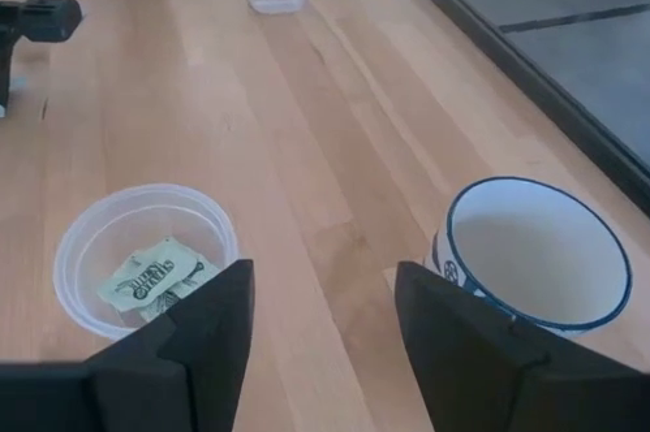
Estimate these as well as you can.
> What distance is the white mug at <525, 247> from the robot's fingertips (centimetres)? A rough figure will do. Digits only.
18
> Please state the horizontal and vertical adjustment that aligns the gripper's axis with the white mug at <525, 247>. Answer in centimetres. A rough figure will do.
13 to the right, then 4 down
